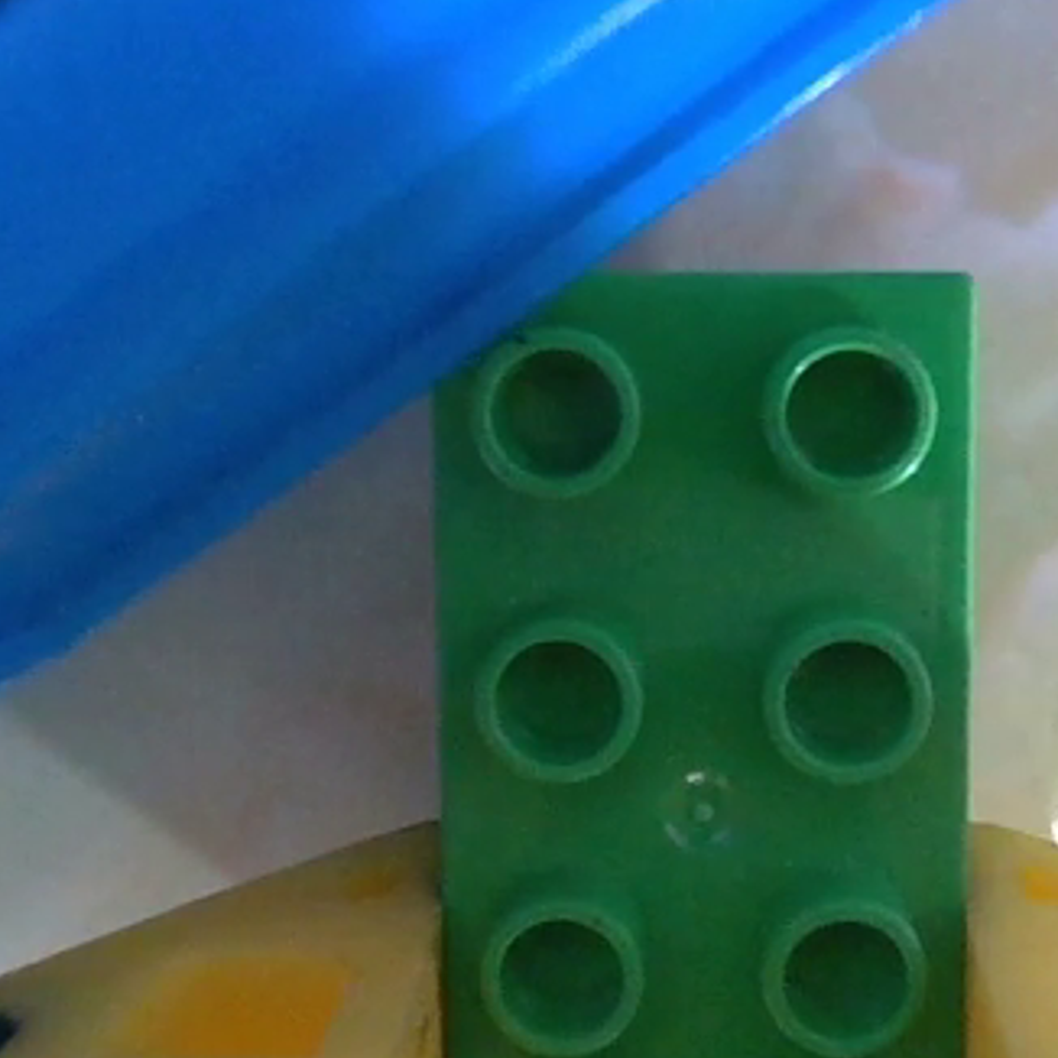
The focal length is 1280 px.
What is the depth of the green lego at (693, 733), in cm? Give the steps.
Actual span ≈ 3.0 cm
Edges: (442, 733), (965, 733)
Span in pixels = 965 − 442 = 523 px
Depth = focal length × actual span ÷ span in pixels = 1280 × 3.0 ÷ 523 = 7.3 cm
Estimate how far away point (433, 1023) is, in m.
0.062
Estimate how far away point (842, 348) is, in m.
0.071
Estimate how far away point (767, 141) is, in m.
0.096
